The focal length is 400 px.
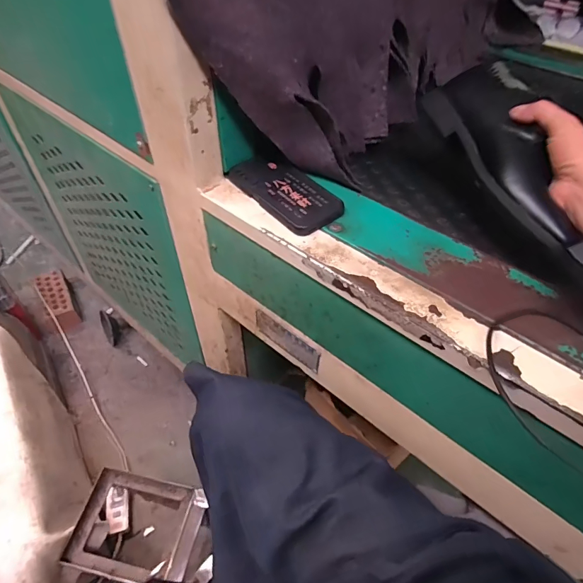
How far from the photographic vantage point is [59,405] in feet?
3.741

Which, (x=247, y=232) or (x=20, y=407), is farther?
(x=20, y=407)

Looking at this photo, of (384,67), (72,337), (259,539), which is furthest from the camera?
(72,337)

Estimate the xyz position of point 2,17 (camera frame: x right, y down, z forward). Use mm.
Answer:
(-470, -446, 654)

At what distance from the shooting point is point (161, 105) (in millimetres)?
488

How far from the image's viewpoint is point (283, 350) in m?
0.655

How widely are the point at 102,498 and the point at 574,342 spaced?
935 millimetres

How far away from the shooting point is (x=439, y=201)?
56.1 cm

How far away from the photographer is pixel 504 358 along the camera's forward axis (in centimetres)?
38.8

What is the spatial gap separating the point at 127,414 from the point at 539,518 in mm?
1180

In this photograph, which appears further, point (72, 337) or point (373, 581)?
point (72, 337)

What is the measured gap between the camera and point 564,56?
91.5 cm

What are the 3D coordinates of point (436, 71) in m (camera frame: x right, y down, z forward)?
(0.292, -0.444, 0.811)

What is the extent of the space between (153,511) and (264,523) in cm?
77.7

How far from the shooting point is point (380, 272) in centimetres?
45.9

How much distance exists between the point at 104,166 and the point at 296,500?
0.631 metres

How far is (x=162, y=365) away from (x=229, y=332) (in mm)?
704

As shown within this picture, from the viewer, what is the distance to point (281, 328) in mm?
619

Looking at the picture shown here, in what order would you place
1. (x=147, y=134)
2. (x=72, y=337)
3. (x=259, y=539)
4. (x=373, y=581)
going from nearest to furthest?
(x=373, y=581) → (x=259, y=539) → (x=147, y=134) → (x=72, y=337)

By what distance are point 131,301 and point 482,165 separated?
97.5cm

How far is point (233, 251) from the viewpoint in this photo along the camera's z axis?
0.583m

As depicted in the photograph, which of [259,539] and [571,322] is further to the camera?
[259,539]

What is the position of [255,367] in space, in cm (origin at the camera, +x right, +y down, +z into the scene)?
(-9.6, 20.4, 108.1)
